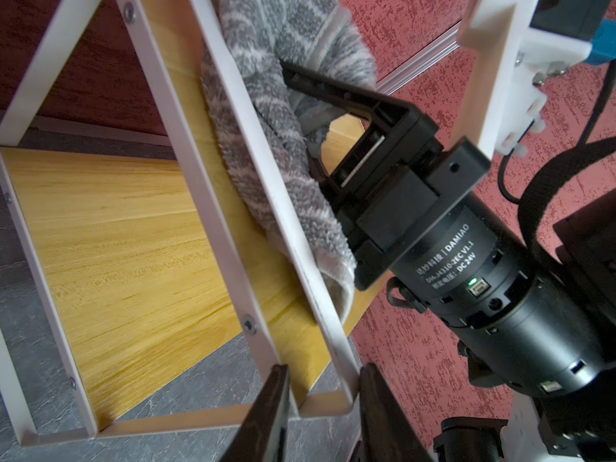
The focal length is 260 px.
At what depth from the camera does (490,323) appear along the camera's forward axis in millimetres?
113

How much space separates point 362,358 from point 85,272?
80.5 cm

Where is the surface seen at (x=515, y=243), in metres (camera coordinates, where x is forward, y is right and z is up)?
(0.112, 0.095, -0.005)

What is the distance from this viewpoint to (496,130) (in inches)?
3.94

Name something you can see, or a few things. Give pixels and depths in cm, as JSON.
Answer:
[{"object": "striped grey cloth", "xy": [273, 131], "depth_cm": 10.5}]

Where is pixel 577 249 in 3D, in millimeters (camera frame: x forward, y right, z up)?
(103, 115, -7)

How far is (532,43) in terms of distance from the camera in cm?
9.6

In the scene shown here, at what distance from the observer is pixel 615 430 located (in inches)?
4.28

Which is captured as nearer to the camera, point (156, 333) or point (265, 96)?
point (265, 96)

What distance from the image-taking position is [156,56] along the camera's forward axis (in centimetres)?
10.6

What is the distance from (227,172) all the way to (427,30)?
0.651 metres

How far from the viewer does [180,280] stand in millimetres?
261

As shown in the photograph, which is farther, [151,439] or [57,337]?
[151,439]

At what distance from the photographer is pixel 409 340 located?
754 millimetres

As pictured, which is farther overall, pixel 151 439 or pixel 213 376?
pixel 213 376

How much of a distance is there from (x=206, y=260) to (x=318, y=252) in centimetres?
22.8

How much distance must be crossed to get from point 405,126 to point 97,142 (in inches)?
18.76

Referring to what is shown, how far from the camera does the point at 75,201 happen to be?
0.714 ft
